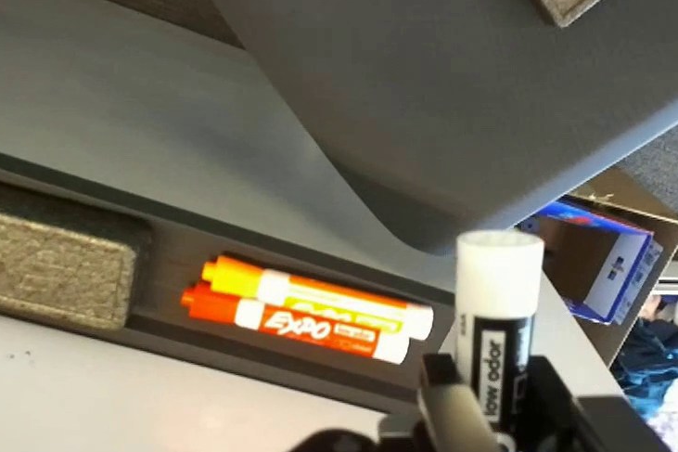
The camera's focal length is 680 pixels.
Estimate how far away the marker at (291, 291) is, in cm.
35.2
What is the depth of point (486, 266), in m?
0.142
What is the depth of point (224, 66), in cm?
101.2
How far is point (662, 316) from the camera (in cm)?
135.5
